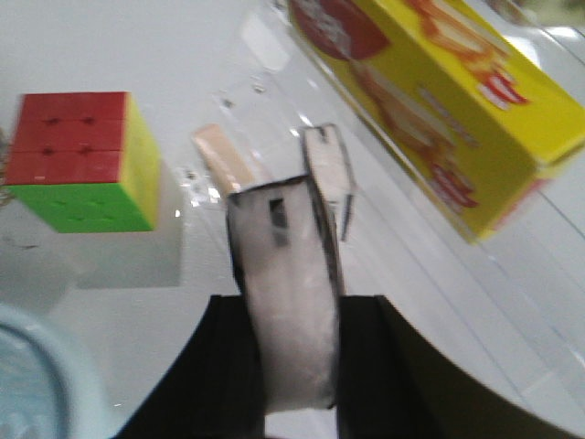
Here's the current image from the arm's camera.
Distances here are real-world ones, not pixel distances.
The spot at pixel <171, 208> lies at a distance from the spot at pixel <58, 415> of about 26.0 cm.
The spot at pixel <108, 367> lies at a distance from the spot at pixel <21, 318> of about 18.7 cm.
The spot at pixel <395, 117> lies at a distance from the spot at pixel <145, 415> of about 22.4 cm.
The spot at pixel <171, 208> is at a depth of 43.2 cm.
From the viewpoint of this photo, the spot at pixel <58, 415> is 18.7 cm away.
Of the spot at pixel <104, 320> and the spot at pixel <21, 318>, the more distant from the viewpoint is the spot at pixel <104, 320>.
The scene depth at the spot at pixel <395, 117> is 26.2 cm.
